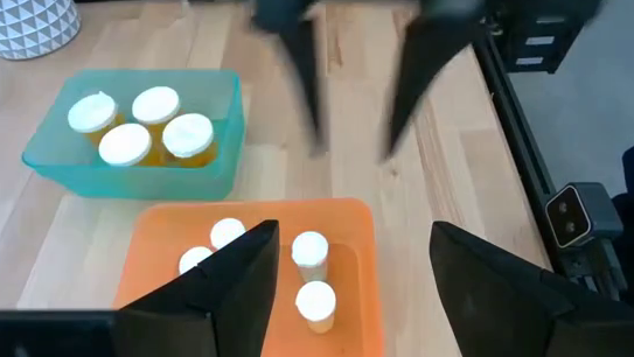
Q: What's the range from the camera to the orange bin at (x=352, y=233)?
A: Estimated at 0.326 m.
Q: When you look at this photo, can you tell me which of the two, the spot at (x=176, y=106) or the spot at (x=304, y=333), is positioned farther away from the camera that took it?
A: The spot at (x=176, y=106).
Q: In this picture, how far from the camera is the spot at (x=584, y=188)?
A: Depth: 0.304 m.
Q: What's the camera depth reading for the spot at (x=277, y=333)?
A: Approximately 0.309 m.
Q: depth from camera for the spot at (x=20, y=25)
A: About 0.488 m from the camera.
